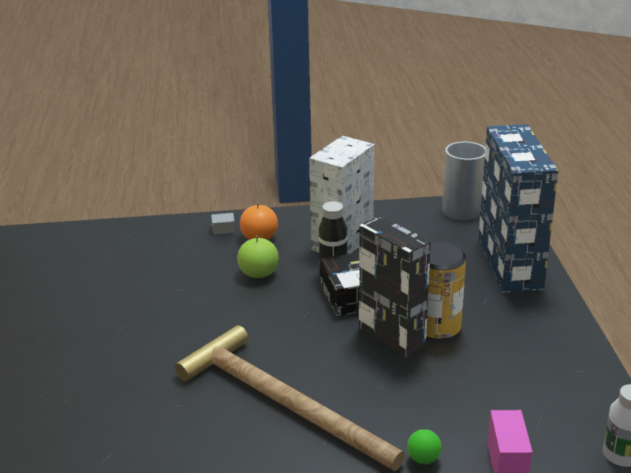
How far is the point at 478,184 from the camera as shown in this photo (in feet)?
5.29

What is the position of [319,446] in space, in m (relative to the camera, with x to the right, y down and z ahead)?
(0.005, 0.253, 1.178)

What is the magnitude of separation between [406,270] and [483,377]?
178mm

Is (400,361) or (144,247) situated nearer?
(400,361)

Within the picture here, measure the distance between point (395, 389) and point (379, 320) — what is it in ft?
0.37

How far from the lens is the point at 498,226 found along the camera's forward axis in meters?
1.45

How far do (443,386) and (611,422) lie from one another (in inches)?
8.93

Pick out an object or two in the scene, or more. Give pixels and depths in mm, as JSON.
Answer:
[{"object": "block", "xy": [509, 442], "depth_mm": 1103}, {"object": "ball", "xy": [423, 446], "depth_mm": 1127}, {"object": "bottle", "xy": [332, 232], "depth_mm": 1442}, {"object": "hammer", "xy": [285, 396], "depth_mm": 1226}]

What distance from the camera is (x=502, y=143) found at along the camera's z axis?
1.43 meters

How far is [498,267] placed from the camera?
1469mm

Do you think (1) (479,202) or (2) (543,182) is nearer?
(2) (543,182)

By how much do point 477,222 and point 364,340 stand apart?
38.0cm

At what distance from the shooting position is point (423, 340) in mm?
1336

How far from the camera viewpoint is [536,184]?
4.472 feet

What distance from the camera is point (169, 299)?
145.4cm

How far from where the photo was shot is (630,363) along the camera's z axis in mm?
2460

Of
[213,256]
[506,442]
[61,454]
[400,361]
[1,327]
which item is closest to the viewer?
[506,442]

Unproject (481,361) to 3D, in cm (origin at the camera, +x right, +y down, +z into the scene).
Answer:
(22.3, 16.8, 131.4)
